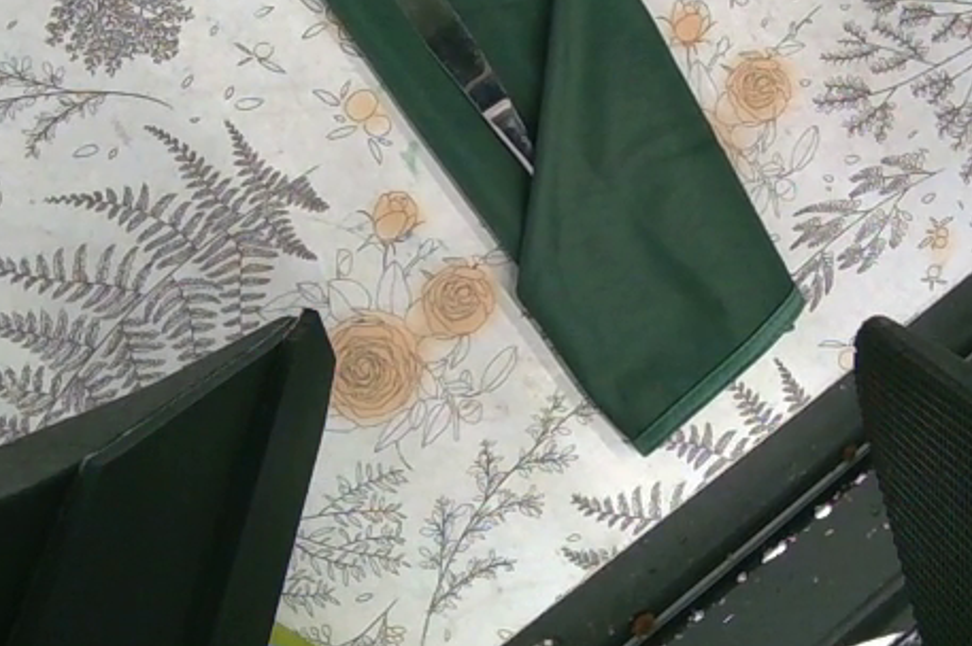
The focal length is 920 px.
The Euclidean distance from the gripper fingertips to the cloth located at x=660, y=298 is 19 cm.
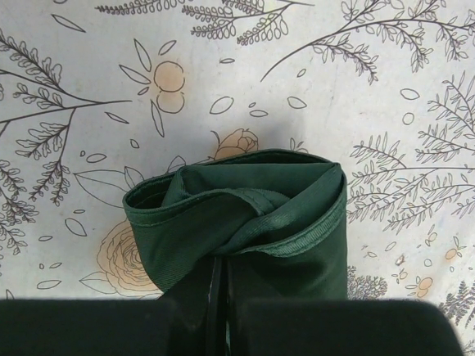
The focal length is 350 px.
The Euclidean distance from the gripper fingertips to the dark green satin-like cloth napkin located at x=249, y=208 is 4 cm.
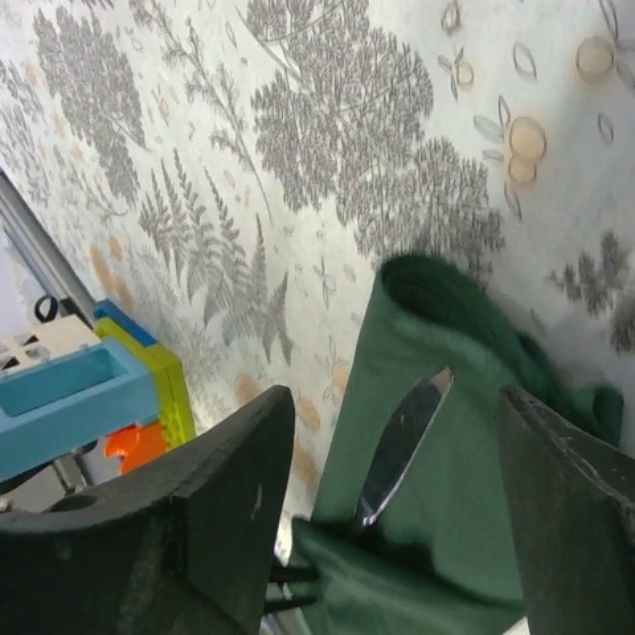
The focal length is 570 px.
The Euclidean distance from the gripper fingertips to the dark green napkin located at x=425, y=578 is 11 cm.
